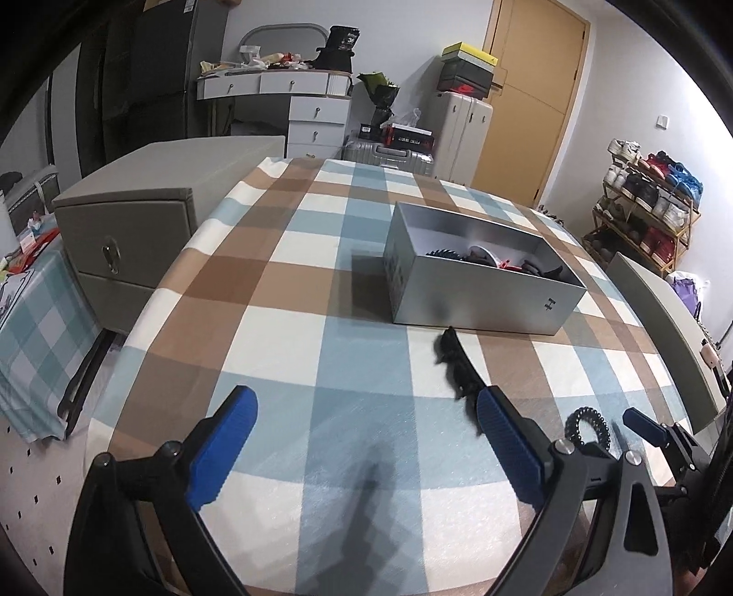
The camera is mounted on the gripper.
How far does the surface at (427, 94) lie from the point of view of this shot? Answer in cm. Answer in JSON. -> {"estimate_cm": 153.6}
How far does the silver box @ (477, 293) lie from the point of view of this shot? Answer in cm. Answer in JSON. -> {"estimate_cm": 20.1}
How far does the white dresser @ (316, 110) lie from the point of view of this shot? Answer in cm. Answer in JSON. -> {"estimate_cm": 127.2}
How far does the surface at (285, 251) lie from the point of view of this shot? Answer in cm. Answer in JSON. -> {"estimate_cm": 26.8}
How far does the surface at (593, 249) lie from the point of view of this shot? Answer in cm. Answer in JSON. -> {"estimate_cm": 127.7}
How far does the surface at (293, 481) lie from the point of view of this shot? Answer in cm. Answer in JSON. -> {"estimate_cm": 12.4}
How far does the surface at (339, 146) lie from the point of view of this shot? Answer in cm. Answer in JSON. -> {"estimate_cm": 144.3}
